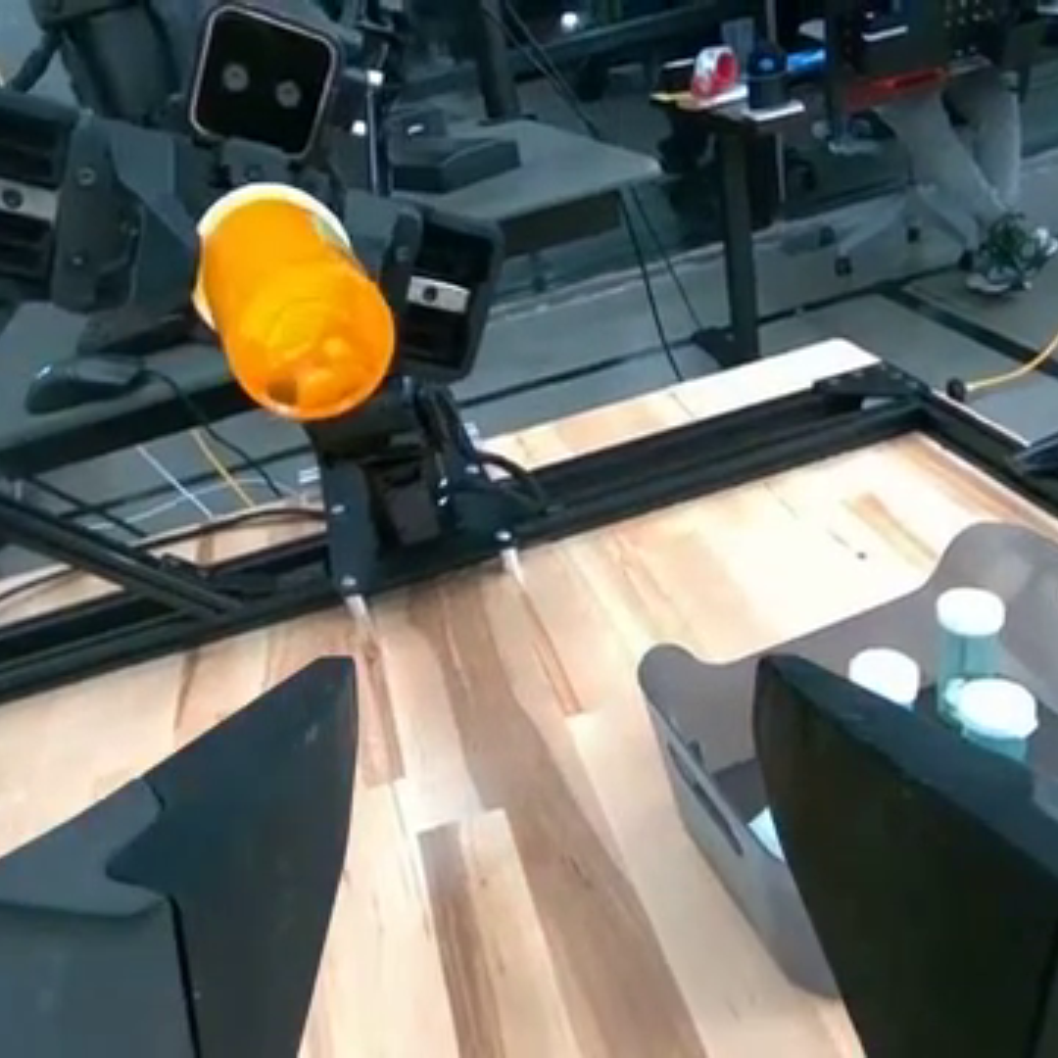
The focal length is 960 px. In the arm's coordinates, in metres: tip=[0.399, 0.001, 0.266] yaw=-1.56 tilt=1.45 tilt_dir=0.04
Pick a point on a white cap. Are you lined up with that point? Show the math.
White cap: pixel (880, 659)
Going straight down, the gripper lands: below the image
Error right in the image ~ 0.116 m
Error up in the image ~ 0.240 m
Image right, in the arm's axes = (cos(yaw), sin(yaw)) = (cos(-1.56), sin(-1.56)) = (0.011, -1.000)
Image up, in the arm's axes = (-sin(yaw), cos(yaw)) = (1.000, 0.011)
Move = error right * image right + error up * image up = 0.116 * (0.011, -1.000) + 0.240 * (1.000, 0.011) = (0.241, -0.113) m
Target = tip + move = (0.399, 0.001) + (0.241, -0.113) = (0.640, -0.112) m
Length of the move = sqrt(0.241**2 + (-0.113)**2) = 0.266 m
Lined up (within 0.02 m)? 0.266 >= 0.02, so no
